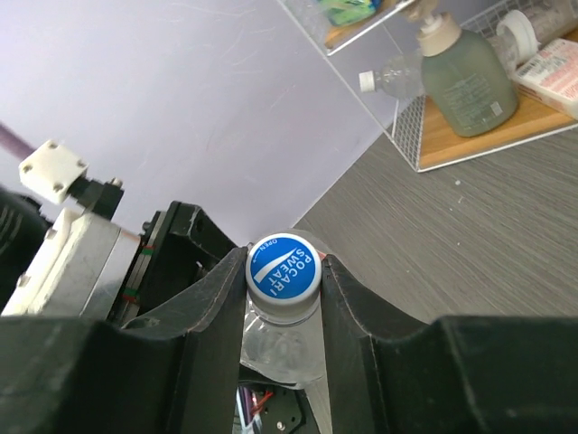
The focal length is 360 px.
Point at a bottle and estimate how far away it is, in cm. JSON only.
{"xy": [464, 77], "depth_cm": 42.0}
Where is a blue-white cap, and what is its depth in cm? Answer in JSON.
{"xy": [284, 262], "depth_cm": 13.1}
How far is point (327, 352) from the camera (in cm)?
11.7
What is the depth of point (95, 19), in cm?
51.6
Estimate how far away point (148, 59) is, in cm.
56.1
